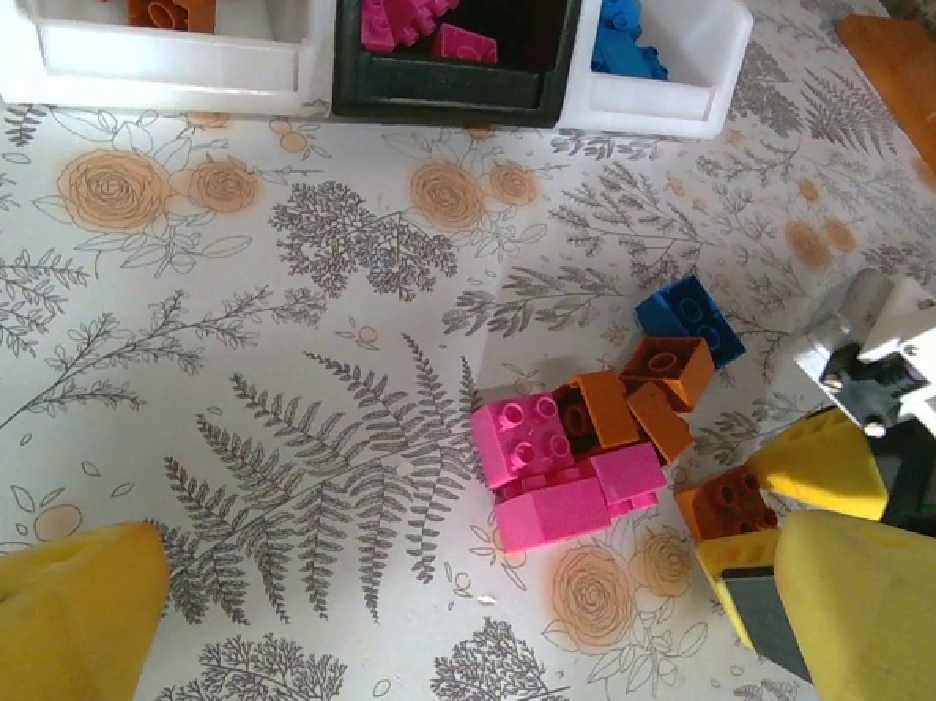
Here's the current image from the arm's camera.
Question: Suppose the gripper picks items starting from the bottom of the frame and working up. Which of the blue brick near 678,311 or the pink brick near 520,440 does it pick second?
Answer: the blue brick

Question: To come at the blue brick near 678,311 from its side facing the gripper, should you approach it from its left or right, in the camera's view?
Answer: left

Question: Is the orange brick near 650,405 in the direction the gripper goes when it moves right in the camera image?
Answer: yes

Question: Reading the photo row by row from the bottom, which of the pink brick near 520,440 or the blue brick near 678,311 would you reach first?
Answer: the pink brick

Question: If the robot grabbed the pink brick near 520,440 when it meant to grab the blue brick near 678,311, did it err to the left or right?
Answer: left

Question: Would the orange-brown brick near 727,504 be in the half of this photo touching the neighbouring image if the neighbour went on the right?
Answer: yes

